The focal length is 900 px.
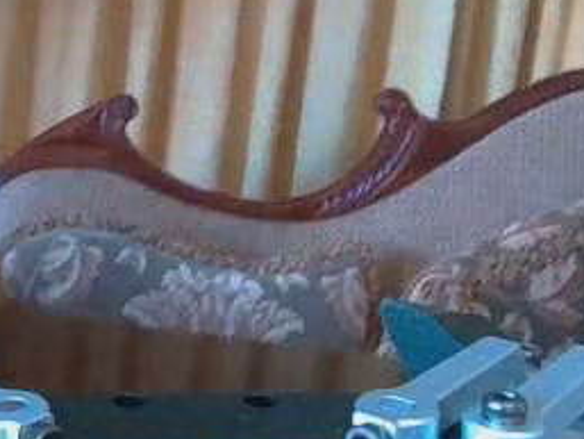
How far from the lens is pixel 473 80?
8.156ft

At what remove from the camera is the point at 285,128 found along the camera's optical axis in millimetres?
2410

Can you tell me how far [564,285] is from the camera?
1.716 m

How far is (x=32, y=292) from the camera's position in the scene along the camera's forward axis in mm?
1542

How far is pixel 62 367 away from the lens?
0.602 m

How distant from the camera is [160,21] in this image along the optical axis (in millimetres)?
2303

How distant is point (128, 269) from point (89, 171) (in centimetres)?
29.2

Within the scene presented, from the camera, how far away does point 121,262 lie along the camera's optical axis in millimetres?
1597

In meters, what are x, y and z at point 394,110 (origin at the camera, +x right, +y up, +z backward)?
(0.207, 0.230, -1.915)

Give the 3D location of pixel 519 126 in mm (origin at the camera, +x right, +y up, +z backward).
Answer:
(460, 198, -1948)

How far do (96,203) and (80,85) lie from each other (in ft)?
2.137

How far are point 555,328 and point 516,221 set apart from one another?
0.749ft

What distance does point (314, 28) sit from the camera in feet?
7.767

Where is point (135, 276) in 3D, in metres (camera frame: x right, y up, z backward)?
(-0.280, -0.101, -1.599)

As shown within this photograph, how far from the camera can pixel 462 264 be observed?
1.728 metres
